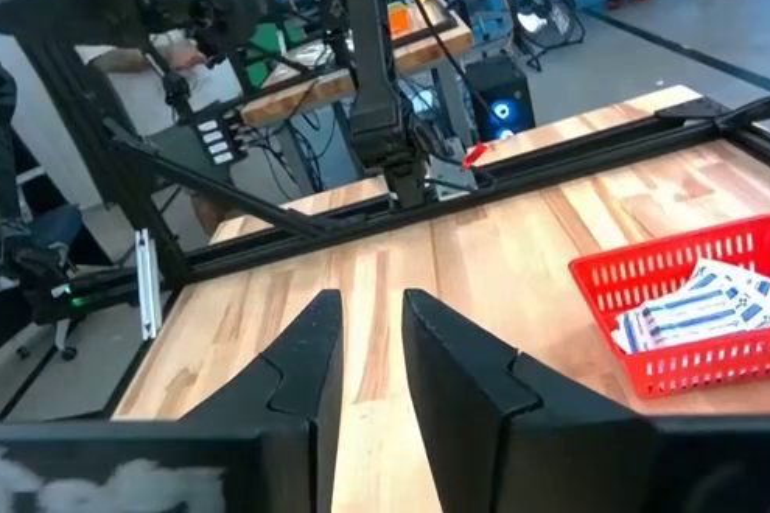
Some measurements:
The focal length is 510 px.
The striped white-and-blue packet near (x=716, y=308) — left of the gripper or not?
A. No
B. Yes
A
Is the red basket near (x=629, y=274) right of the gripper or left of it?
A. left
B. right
B
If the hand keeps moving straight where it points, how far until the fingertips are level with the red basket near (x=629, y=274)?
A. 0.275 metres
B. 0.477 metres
A
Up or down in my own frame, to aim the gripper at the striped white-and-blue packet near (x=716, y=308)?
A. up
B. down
B
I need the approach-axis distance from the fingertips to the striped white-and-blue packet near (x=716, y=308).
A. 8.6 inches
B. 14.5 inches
A
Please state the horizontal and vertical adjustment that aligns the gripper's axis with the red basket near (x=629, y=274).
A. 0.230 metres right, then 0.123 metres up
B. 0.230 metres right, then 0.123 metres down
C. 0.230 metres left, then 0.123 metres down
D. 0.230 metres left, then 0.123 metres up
B
